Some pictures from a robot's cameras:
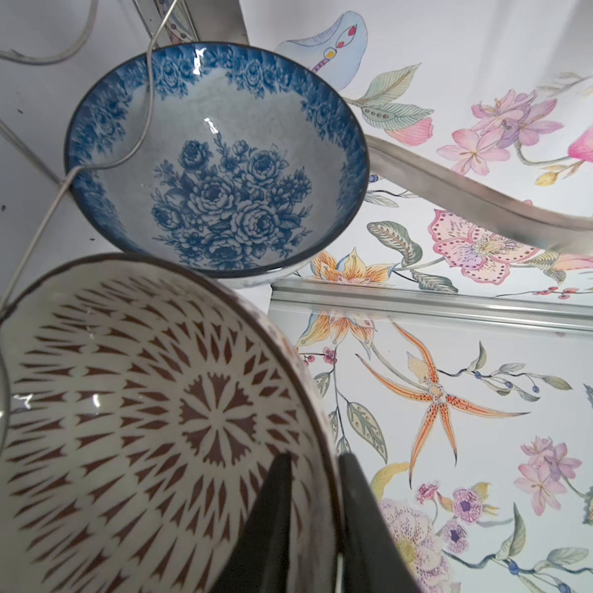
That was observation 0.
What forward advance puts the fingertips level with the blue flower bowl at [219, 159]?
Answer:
Around 12.8 centimetres.
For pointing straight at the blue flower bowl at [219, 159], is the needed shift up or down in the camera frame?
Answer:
Up.
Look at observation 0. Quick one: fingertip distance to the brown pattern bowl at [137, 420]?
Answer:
Around 7.2 centimetres.
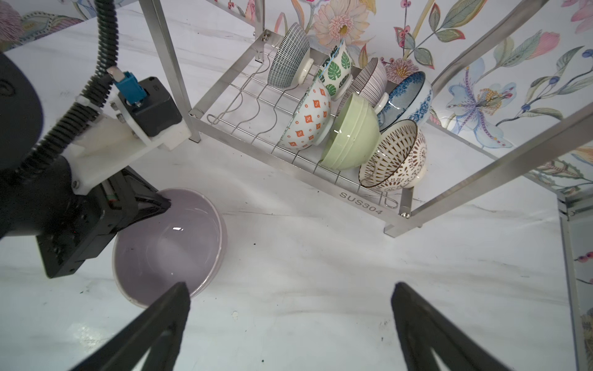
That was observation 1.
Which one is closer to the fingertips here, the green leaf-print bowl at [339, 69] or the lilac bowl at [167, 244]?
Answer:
The lilac bowl.
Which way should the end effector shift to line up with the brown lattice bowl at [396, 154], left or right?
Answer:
Right.
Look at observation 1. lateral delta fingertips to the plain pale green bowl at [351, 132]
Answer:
Right by 8.6 centimetres.
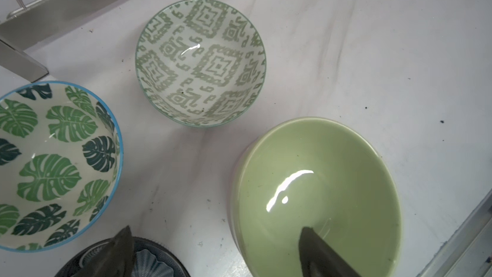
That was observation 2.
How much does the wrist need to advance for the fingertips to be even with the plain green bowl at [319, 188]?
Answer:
Around 6.9 centimetres.
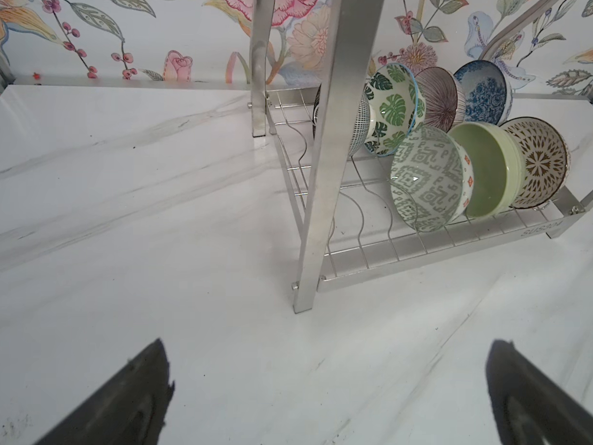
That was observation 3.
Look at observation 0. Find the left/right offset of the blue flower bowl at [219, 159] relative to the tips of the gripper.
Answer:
Left by 4.8 centimetres.
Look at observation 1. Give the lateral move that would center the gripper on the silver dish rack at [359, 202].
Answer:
Right by 10.8 centimetres.
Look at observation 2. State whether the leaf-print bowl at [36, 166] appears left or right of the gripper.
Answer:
Left.
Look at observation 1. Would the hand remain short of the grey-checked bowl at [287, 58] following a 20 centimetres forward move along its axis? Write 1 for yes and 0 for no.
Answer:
1
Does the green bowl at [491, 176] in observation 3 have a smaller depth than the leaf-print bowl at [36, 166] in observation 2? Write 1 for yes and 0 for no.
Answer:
0
